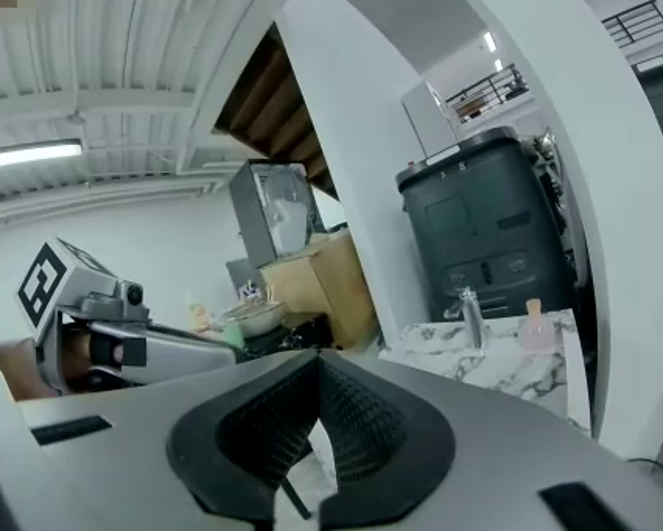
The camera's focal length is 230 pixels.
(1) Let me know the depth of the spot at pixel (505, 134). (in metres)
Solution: 0.62
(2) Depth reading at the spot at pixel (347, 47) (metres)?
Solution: 1.36
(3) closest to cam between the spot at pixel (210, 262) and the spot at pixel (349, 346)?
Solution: spot at pixel (349, 346)
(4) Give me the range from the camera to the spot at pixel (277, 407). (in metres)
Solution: 0.08
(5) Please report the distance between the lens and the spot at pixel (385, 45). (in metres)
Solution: 1.99
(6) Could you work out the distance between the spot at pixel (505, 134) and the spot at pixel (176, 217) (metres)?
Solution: 3.69
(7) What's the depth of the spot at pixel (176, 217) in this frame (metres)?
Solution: 2.98
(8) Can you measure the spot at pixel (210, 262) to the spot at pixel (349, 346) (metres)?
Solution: 2.82
